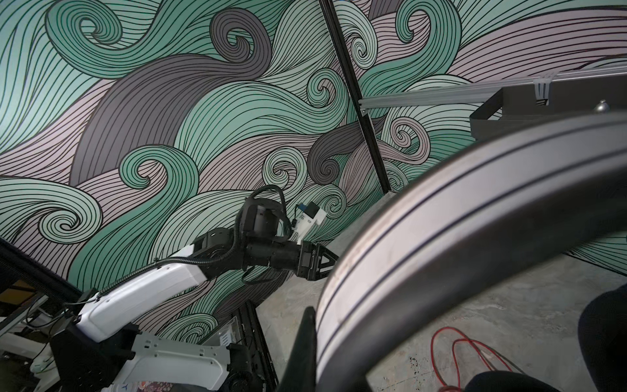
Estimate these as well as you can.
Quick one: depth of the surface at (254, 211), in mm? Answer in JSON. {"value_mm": 411}
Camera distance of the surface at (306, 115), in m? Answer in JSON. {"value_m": 0.786}
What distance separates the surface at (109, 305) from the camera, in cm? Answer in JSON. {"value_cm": 34.3}
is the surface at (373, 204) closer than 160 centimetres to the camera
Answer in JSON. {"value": true}
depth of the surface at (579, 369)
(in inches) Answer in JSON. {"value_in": 15.0}
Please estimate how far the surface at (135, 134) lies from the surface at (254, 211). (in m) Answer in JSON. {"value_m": 0.436}
